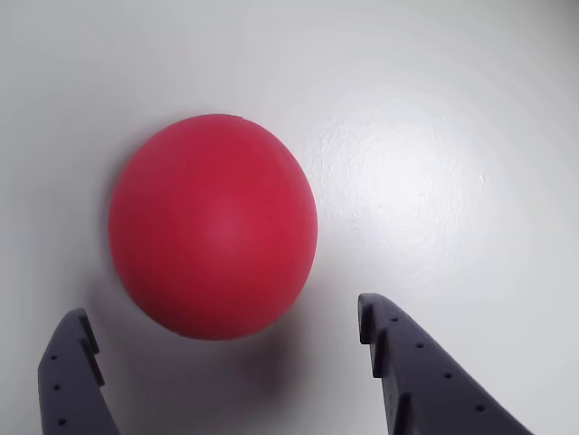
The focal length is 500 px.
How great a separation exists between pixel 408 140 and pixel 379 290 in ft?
0.174

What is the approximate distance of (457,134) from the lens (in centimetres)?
17.1

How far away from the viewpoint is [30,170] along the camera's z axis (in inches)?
6.54

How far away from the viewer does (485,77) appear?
0.170 metres

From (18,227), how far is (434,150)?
0.546 feet

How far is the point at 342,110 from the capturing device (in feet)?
0.557

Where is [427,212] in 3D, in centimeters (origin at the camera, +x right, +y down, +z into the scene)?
(3.5, -0.1, 17.1)

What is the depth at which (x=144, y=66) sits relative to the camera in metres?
0.167

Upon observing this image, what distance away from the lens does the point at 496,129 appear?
0.560ft

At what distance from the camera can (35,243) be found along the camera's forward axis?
16.7 cm

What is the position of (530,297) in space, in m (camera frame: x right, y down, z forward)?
(0.077, 0.031, 0.171)

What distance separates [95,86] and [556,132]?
0.180 metres

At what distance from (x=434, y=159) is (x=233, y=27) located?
0.286 feet

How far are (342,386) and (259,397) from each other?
0.030 meters

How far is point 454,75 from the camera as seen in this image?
170 mm

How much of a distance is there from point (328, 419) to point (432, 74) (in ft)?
0.432

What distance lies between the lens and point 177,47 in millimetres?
168

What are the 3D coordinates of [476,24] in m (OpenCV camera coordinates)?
(0.058, -0.073, 0.170)
